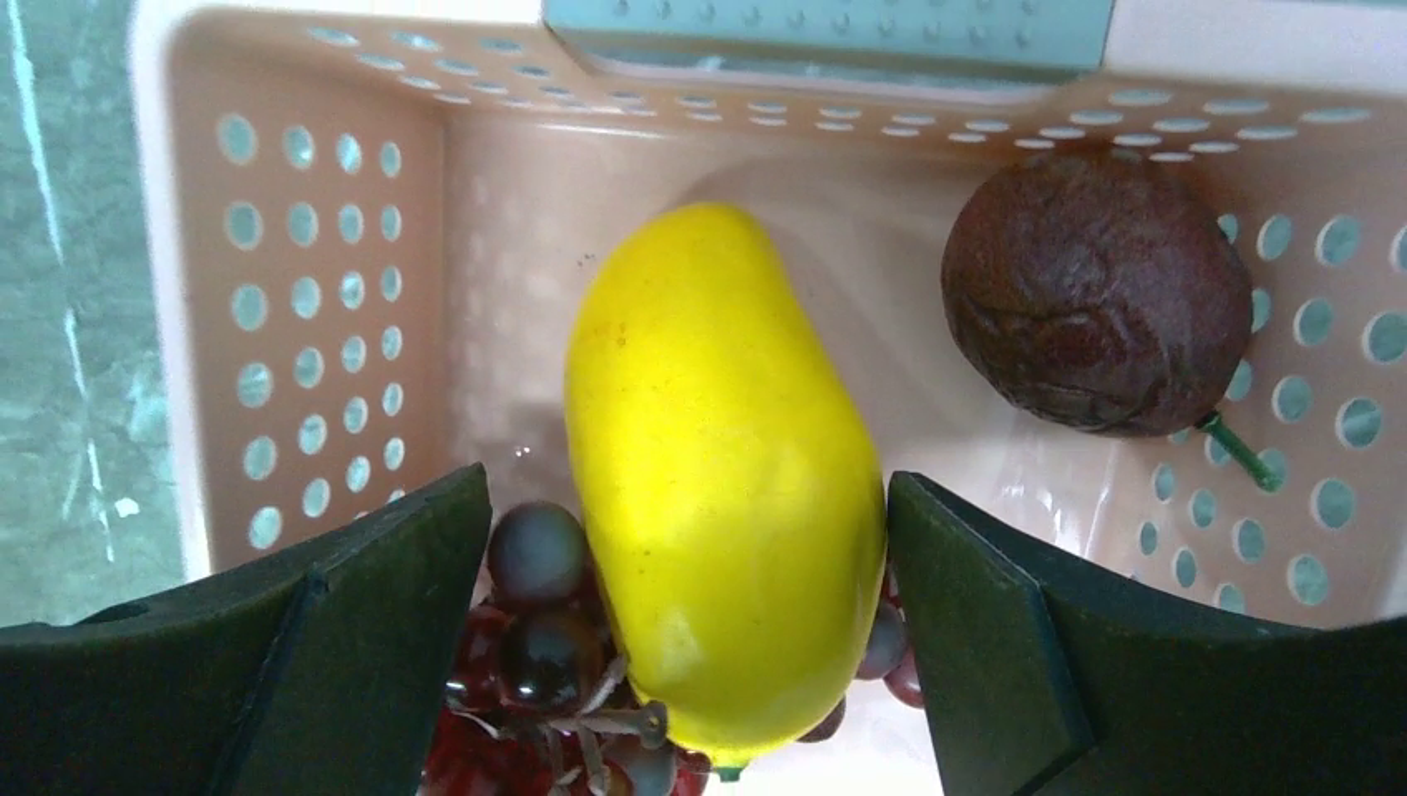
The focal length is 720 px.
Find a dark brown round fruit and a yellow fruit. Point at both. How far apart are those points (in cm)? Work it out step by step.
Dark brown round fruit: pixel (1097, 277), depth ~ 13.3 cm
Yellow fruit: pixel (725, 460), depth ~ 12.7 cm
Gap across the image ~ 7.7 cm
Depth gap = 13.3 - 12.7 = 0.6 cm
Straight-line distance = sqrt(gap across the image**2 + depth gap**2) = sqrt(7.7**2 + 0.6**2) = 7.7 cm
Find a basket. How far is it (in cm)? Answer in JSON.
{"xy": [412, 156], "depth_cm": 17.6}
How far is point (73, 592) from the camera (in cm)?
23.6
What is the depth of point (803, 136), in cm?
17.5
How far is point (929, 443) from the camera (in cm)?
19.7
